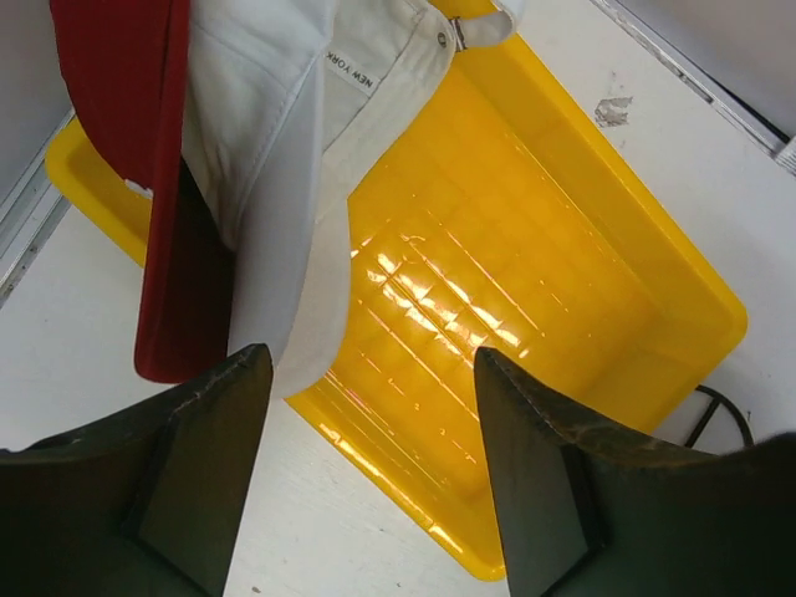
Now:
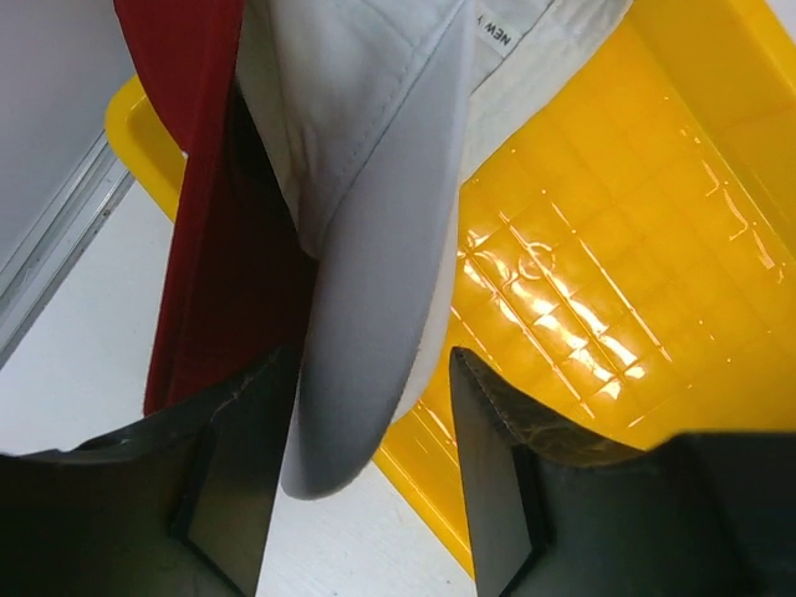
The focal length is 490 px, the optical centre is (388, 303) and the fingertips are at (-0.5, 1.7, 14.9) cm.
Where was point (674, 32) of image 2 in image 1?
[486, 74]
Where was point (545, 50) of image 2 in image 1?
[399, 90]
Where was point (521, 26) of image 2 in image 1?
[379, 73]
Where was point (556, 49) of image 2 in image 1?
[407, 89]
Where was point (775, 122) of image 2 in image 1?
[560, 133]
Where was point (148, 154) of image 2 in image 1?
[85, 184]
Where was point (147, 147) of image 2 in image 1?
[84, 178]
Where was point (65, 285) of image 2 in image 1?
out of view
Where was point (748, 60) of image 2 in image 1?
[533, 91]
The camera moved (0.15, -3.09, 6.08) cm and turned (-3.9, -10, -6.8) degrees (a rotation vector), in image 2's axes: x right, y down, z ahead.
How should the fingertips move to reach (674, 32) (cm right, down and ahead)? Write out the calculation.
Match in image 1: (486, 74)
Lens distortion: small
Corrected for the turn = (486, 74) rotated by (3.9, 10, 6.8) degrees = (616, 37)
Disparity in x = 616 - 674 = -58 px
Pixels from centre = 616 - 388 = 228 px
Depth = (focal length · move right - pixels from centre · move ahead) / disparity = (490 · 0.15 - 228 · 6.08) / (-58) = (73.5 - 1386.24) / (-58) = -1312.74 / (-58) = 22.6 cm
Right of the camera ≈ 13.4 cm
Down from the camera ≈ -12.7 cm
Offset = (right, down, depth) - fingertips = (13.4, -12.7, 22.6) - (-0.5, 1.7, 14.9) = (13.9, -14.4, 7.7) cm
Between the fingers? no
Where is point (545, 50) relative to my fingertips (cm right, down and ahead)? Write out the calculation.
Match in image 1: (399, 90)
Lens distortion: small
Corrected for the turn = (399, 90) rotated by (3.9, 10, 6.8) degrees = (516, 51)
Disparity in x = 516 - 545 = -29 px
Pixels from centre = 516 - 388 = 128 px
Depth = (focal length · move right - pixels from centre · move ahead) / disparity = (490 · 0.15 - 128 · 6.08) / (-29) = (73.5 - 778.24) / (-29) = -704.74 / (-29) = 24.3 cm
Right of the camera ≈ 7.9 cm
Down from the camera ≈ -12.7 cm
Offset = (right, down, depth) - fingertips = (7.9, -12.7, 24.3) - (-0.5, 1.7, 14.9) = (8.4, -14.4, 9.4) cm
Between the fingers? no
